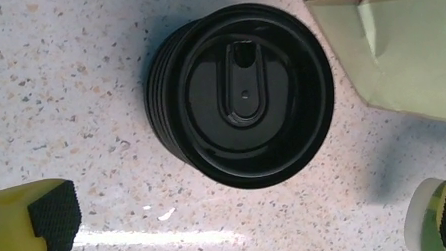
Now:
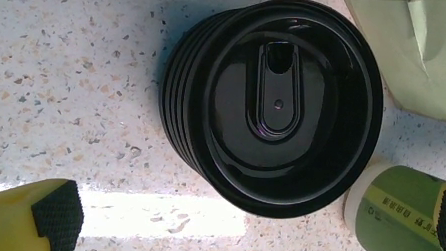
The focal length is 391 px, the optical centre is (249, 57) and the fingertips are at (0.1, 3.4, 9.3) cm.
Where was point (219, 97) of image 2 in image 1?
[193, 91]
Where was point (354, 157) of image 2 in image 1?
[312, 136]
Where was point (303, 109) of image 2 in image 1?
[268, 98]
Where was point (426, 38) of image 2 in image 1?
[375, 36]
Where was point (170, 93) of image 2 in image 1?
[152, 90]
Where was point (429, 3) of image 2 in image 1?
[374, 5]
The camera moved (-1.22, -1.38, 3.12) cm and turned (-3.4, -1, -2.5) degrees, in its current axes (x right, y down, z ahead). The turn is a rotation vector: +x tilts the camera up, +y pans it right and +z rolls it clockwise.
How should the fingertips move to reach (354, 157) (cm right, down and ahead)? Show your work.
Match in image 1: (312, 136)
Lens distortion: small
Corrected for the turn = (312, 136) rotated by (3.4, 1, 2.5) degrees = (315, 115)
Shift in y = 115 − 157 = -42 px
Pixels from centre = 115 − 57 = 58 px
Depth = (focal length × move down − pixels from centre × move ahead) / shift = (391 × (-1.38) − 58 × 3.12) / (-42) = (-539.58 − 180.96) / (-42) = -720.54 / (-42) = 17.2 cm
Right of the camera = (x − centre x) × depth / focal length = (354 − 249) × 17.2 / 391 = 4.6 cm
Down from the camera = (y − centre y) × depth / focal length = (157 − 57) × 17.2 / 391 = 4.4 cm
From the fingertips = (right, down, depth) − fingertips = (4.6, 4.4, 17.2) − (0.1, 3.4, 9.3) = (4.5, 1.0, 7.9) cm
If I closed now, would that point be between the fingertips? no
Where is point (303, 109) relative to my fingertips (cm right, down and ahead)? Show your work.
Match in image 1: (268, 98)
Lens distortion: small
Corrected for the turn = (268, 98) rotated by (3.4, 1, 2.5) degrees = (273, 76)
Shift in y = 76 − 109 = -33 px
Pixels from centre = 76 − 57 = 19 px
Depth = (focal length × move down − pixels from centre × move ahead) / shift = (391 × (-1.38) − 19 × 3.12) / (-33) = (-539.58 − 59.28) / (-33) = -598.86 / (-33) = 18.1 cm
Right of the camera = (x − centre x) × depth / focal length = (303 − 249) × 18.1 / 391 = 2.5 cm
Down from the camera = (y − centre y) × depth / focal length = (109 − 57) × 18.1 / 391 = 2.4 cm
From the fingertips = (right, down, depth) − fingertips = (2.5, 2.4, 18.1) − (0.1, 3.4, 9.3) = (2.4, -1.0, 8.8) cm
If I closed now, would that point be between the fingertips? no
